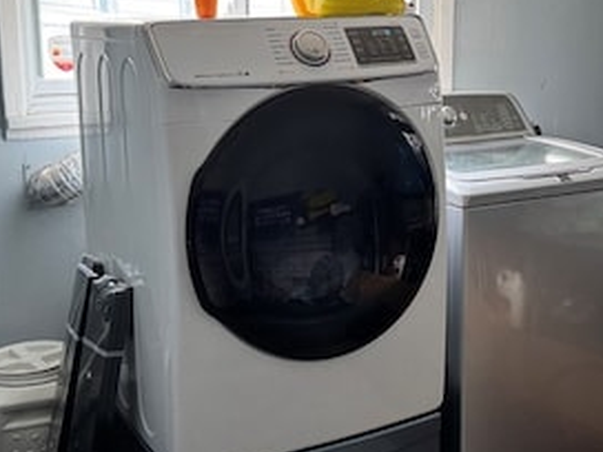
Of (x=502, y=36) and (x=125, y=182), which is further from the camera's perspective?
(x=502, y=36)

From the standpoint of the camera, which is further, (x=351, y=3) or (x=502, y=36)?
(x=502, y=36)

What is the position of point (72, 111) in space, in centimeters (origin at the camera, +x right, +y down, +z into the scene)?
(-59, -30, 263)

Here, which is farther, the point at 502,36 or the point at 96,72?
the point at 502,36

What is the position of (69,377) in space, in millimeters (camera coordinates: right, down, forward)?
(-519, 340, 2306)

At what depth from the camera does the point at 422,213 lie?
216cm

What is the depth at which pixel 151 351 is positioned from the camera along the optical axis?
2117 mm

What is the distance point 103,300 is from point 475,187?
2.86ft

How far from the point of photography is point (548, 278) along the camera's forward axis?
2.39 metres

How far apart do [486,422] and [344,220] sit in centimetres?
68

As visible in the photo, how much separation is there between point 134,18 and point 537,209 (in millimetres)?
1207

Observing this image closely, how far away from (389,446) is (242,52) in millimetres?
953

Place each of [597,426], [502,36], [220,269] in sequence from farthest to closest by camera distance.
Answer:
1. [502,36]
2. [597,426]
3. [220,269]

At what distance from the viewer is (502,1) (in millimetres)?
3155

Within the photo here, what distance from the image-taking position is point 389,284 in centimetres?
219

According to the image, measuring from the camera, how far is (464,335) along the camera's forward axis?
7.65 ft

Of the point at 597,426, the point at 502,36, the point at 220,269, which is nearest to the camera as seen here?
the point at 220,269

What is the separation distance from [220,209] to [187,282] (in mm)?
158

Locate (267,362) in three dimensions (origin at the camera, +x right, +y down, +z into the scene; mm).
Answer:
(-69, 281, 2091)

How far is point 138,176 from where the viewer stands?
2.04 m

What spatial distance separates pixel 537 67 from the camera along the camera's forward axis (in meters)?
3.27

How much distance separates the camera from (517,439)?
2.48m

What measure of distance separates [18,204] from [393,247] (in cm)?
101
